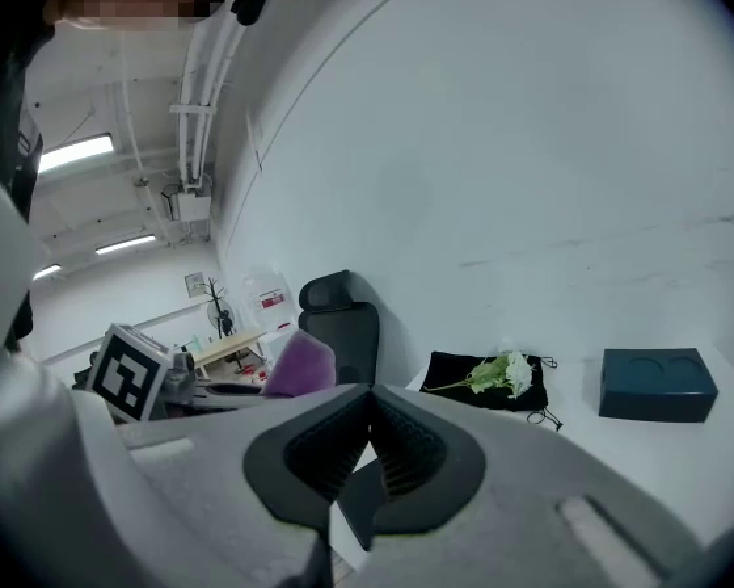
- Compute the depth of the surface at (218, 365) in camera coordinates. Give it in centimeters. Digits only.
= 322.8
- Compute the depth of the surface at (456, 252) in camera coordinates. Give it in centimeters. Digits only.
= 53.4
- Compute the depth of the surface at (219, 368) in camera coordinates. Give it in centimeters. Digits only.
= 317.3
- Compute the depth of the surface at (513, 210) in camera coordinates. Give it in centimeters. Digits only.
= 39.7
- Compute the depth of the surface at (260, 386) in camera coordinates. Give it in centimeters. Digits only.
= 21.8
- Compute the depth of the surface at (336, 244) in camera coordinates. Give it in centimeters. Digits only.
= 90.5
- Estimate depth: the surface at (406, 201). Give it in centimeters. Digits only.
= 59.6
- How long would a straight line from the surface at (260, 386) to the surface at (406, 201) be? Give it in centimeters. Digits only.
= 61.7
